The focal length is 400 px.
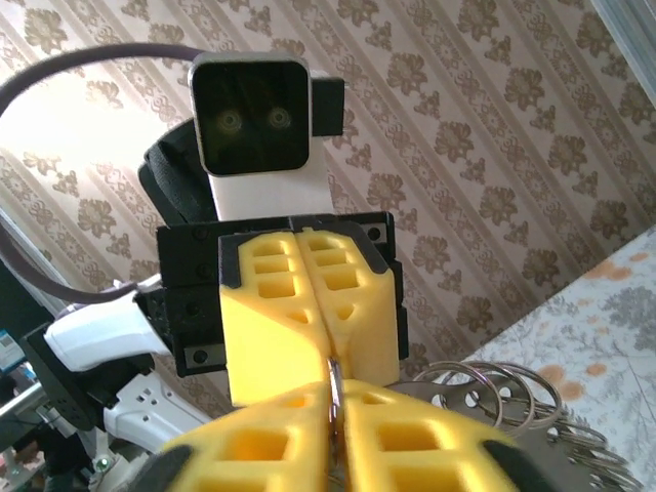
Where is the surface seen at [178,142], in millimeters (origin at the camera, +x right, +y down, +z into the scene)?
(-83, -56, 217)

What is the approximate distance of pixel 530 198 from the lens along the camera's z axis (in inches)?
27.06

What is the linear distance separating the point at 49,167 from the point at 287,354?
762 millimetres

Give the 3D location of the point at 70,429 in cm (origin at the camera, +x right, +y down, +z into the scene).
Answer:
(-27.2, 19.2, 41.2)

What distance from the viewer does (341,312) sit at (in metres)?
0.104

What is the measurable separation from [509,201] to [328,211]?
1.977 feet

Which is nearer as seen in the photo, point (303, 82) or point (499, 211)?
point (303, 82)

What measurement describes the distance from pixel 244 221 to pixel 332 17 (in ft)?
1.959

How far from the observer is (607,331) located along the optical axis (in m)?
0.502

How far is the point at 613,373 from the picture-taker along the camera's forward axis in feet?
1.454

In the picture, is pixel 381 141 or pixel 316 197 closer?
pixel 316 197

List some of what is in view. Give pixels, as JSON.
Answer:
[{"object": "keyring", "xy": [502, 395]}]

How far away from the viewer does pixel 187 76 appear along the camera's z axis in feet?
2.140

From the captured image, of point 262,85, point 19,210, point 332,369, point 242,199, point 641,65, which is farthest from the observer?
point 19,210

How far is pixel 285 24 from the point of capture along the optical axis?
0.641 meters

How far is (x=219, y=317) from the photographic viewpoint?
0.165 m

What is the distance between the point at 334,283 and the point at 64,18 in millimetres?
774

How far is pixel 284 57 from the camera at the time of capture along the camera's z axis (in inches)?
5.68
